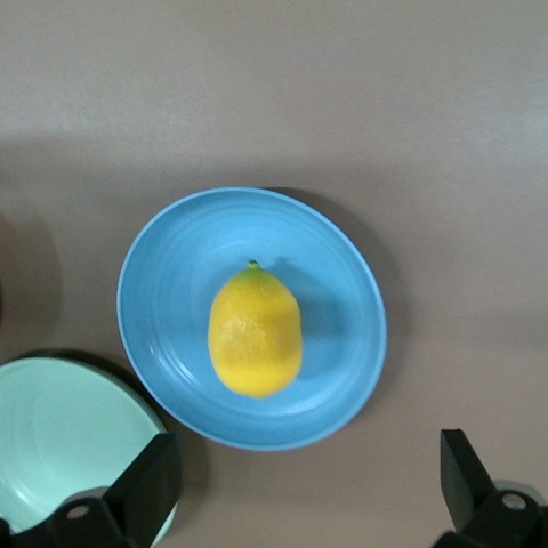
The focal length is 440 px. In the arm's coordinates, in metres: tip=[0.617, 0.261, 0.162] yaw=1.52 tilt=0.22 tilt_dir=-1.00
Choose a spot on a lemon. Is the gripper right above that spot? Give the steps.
Lemon: pixel (255, 331)
Where the gripper would land: (361, 311)
Gap right in the picture ≈ -0.060 m
Gap up in the picture ≈ -0.001 m
Picture right, in the arm's axes = (cos(yaw), sin(yaw)) = (cos(1.52), sin(1.52)) = (0.051, 0.999)
Picture up, in the arm's axes = (-sin(yaw), cos(yaw)) = (-0.999, 0.051)
Move = gap right × picture right + gap up × picture up = -0.060 × (0.051, 0.999) + (-0.001) × (-0.999, 0.051) = (-0.002, -0.060) m
New position = tip + move = (0.617, 0.261) + (-0.002, -0.060) = (0.615, 0.201) m
Distance to move = √((-0.002)² + (-0.060)²) = 0.060 m
Lined up (within 0.02 m)? 0.060 ≥ 0.02, so no
